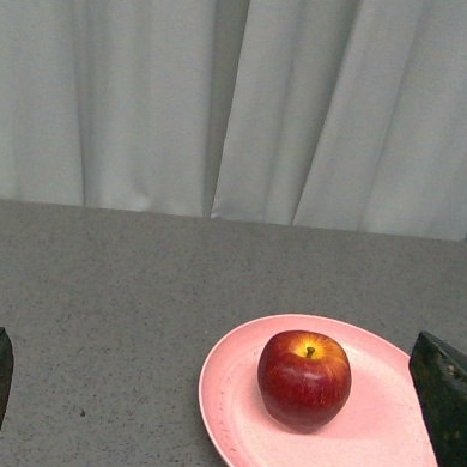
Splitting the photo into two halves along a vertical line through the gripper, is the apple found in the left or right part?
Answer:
right
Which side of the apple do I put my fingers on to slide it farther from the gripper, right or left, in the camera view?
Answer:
left
